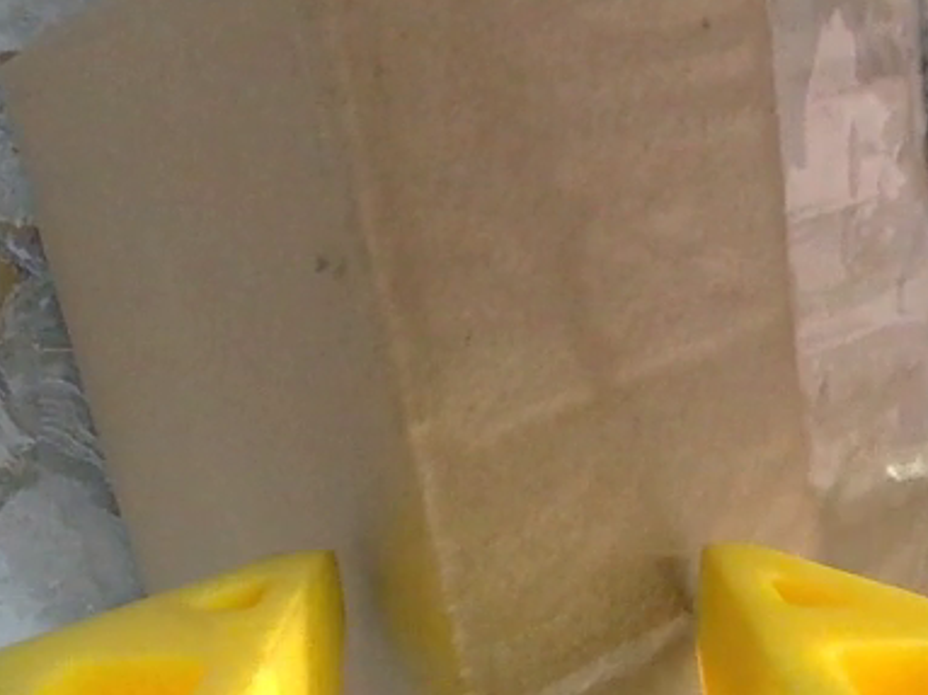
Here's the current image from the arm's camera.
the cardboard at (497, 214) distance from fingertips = 3.8 cm
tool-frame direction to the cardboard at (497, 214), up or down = up
